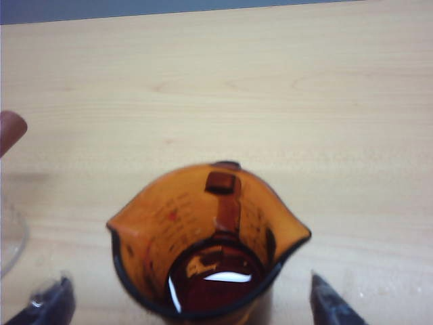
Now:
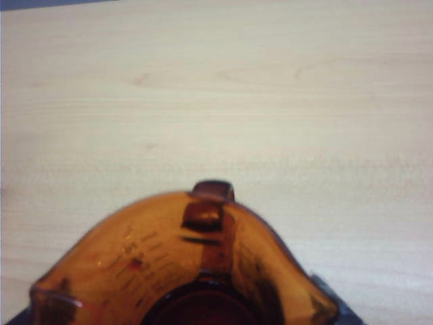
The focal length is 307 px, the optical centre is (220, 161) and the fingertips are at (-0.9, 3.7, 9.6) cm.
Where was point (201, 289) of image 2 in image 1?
[215, 245]
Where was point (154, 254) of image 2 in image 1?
[184, 210]
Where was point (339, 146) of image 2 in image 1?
[326, 143]
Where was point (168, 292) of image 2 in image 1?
[191, 243]
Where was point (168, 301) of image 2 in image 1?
[191, 251]
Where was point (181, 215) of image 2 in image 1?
[205, 181]
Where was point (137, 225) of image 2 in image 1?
[174, 186]
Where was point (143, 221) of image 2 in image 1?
[178, 184]
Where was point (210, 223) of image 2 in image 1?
[225, 186]
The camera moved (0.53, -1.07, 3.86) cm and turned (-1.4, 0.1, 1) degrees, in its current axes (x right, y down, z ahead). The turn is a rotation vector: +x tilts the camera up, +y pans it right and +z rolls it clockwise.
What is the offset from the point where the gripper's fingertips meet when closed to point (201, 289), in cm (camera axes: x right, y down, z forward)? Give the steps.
Match in image 1: (215, 245)
Lens distortion: small
With the camera's turn undone = (215, 245) rotated by (1.4, -0.1, -1) degrees = (216, 237)
Disparity in y = 237 − 289 = -52 px
Pixels from centre = 237 − 161 = 76 px
Depth = (focal length × move down − pixels from centre × move ahead) / disparity = (307 × (-1.07) − 76 × 3.86) / (-52) = (-328.49 − 293.36) / (-52) = -621.85 / (-52) = 12.0 cm
Right of the camera = (x − centre x) × depth / focal length = (201 − 220) × 12.0 / 307 = -0.7 cm
Down from the camera = (y − centre y) × depth / focal length = (289 − 161) × 12.0 / 307 = 5.0 cm
From the fingertips = (right, down, depth) − fingertips = (-0.7, 5.0, 12.0) − (-0.9, 3.7, 9.6) = (0.2, 1.3, 2.4) cm
Would closing now pinch that exact spot? no
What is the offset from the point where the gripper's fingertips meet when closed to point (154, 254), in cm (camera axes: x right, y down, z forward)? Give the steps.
Match in image 1: (184, 210)
Lens distortion: small
With the camera's turn undone = (184, 210) rotated by (1.4, -0.1, -1) degrees = (184, 203)
Disparity in y = 203 − 254 = -51 px
Pixels from centre = 203 − 161 = 42 px
Depth = (focal length × move down − pixels from centre × move ahead) / disparity = (307 × (-1.07) − 42 × 3.86) / (-51) = (-328.49 − 162.12) / (-51) = -490.61 / (-51) = 9.6 cm
Right of the camera = (x − centre x) × depth / focal length = (154 − 220) × 9.6 / 307 = -2.1 cm
Down from the camera = (y − centre y) × depth / focal length = (254 − 161) × 9.6 / 307 = 2.9 cm
From the fingertips = (right, down, depth) − fingertips = (-2.1, 2.9, 9.6) − (-0.9, 3.7, 9.6) = (-1.2, -0.8, 0.0) cm
Would closing now pinch that exact spot? yes
